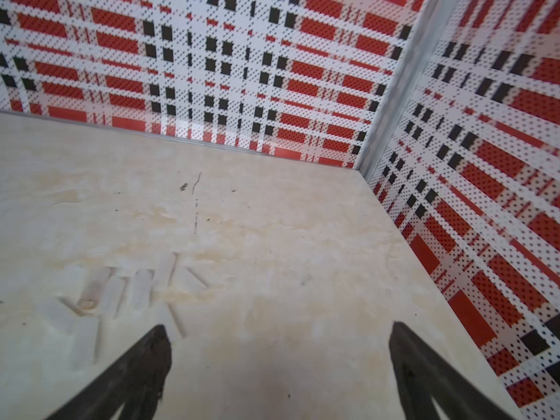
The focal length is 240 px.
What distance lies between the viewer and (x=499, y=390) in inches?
10.02

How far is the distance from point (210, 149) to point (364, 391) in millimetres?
482

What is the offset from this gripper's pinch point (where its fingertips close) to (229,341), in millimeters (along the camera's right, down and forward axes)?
(-50, 72, 137)

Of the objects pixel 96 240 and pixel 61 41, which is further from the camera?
pixel 61 41

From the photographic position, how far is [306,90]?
51.1 centimetres

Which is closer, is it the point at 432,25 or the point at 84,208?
the point at 84,208

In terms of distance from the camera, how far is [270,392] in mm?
209

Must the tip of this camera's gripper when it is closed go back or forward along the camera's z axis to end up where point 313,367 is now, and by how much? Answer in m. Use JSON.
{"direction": "forward", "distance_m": 0.136}

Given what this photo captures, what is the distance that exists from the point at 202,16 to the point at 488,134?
1.672 feet

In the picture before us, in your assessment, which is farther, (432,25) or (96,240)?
(432,25)

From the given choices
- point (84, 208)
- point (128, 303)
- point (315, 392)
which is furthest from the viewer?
point (84, 208)

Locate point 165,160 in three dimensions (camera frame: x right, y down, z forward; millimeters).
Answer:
(-224, -91, 459)

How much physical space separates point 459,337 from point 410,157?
328 millimetres

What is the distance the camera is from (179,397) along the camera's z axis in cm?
19.3

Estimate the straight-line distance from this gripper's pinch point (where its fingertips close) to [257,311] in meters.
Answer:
0.178

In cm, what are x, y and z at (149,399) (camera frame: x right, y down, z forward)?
(-4.6, 6.3, 8.4)

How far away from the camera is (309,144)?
22.97 inches

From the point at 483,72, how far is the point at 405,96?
0.523ft

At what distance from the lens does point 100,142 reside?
1.494 feet

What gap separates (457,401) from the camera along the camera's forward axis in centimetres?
6.1

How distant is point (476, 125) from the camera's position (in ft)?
1.211

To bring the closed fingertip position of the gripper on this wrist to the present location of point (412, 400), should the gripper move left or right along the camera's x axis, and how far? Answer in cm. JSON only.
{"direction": "right", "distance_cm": 4.5}

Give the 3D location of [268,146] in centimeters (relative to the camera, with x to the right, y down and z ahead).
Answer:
(-2.7, -14.6, 58.0)

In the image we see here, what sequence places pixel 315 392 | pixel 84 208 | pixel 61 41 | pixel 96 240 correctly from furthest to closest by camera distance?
pixel 61 41 → pixel 84 208 → pixel 96 240 → pixel 315 392

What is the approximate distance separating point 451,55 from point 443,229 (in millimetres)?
292

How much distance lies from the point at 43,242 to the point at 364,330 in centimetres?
38.1

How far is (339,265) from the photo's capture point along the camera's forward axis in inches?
13.54
